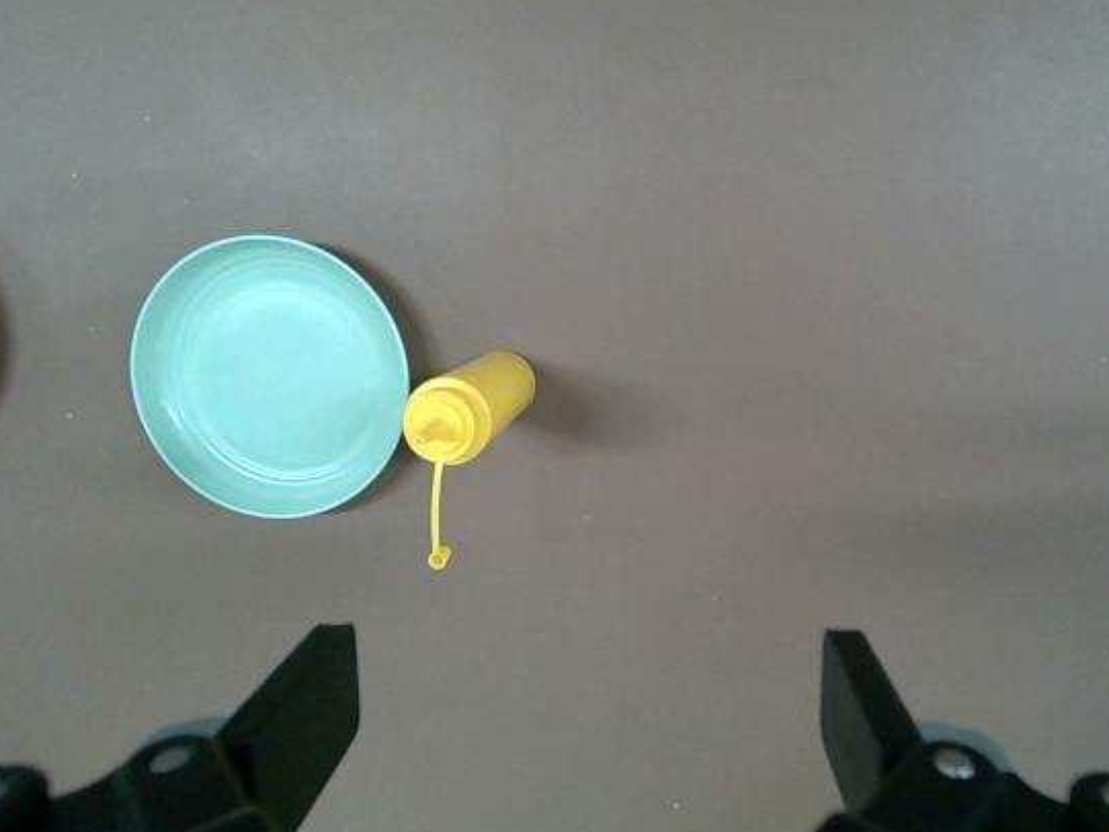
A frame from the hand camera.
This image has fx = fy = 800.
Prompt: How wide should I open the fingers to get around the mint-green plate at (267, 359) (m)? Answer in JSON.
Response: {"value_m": 0.195}

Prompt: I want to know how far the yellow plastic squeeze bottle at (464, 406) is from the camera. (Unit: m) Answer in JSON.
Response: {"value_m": 0.411}

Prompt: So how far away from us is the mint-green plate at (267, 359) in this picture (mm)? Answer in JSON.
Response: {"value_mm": 561}

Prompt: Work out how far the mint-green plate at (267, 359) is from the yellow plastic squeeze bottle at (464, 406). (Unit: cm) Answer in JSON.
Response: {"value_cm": 23.2}

